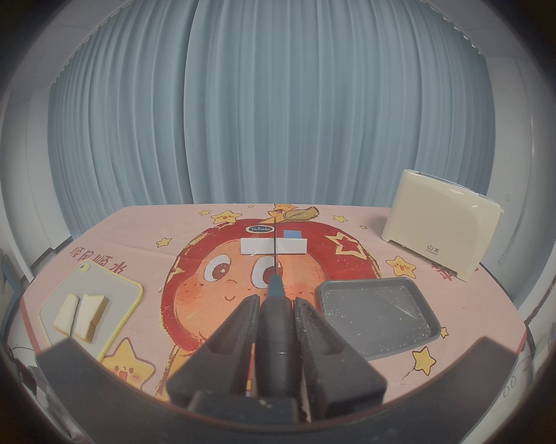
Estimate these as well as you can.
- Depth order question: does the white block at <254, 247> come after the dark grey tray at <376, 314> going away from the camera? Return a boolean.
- true
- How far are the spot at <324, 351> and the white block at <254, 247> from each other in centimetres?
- about 22.1 centimetres
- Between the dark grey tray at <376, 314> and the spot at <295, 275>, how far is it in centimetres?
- about 12.6 centimetres
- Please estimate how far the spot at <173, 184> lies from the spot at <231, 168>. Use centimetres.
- about 44.6 centimetres
